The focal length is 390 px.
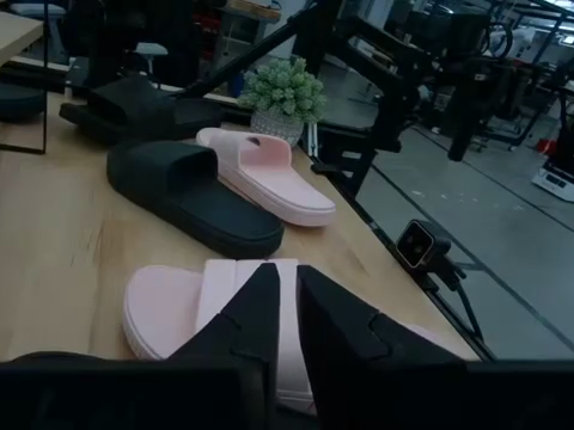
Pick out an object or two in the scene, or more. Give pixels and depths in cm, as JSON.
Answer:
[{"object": "pink slide", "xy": [187, 307], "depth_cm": 27.6}]

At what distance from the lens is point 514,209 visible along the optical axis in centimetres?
319.0

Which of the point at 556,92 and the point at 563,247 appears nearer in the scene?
the point at 563,247

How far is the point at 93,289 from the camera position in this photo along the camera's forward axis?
29.2 centimetres

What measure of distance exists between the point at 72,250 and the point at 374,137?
73.5cm

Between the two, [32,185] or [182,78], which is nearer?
[32,185]

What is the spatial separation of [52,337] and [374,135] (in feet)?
2.62

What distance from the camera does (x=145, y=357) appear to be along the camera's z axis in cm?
24.4

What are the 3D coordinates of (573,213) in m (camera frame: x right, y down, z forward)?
(2.496, -0.014, 3.596)

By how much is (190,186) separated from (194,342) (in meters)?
0.37

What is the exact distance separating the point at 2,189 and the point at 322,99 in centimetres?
49.2

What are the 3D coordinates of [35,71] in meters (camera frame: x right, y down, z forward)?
(-0.448, -0.257, 0.649)

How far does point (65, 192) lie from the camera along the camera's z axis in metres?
0.39

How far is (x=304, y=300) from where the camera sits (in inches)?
3.66

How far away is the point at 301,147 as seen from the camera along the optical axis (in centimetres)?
75.5

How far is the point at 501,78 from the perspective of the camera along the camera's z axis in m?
0.72

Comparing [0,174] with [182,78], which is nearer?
[0,174]

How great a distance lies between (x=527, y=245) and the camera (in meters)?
2.63
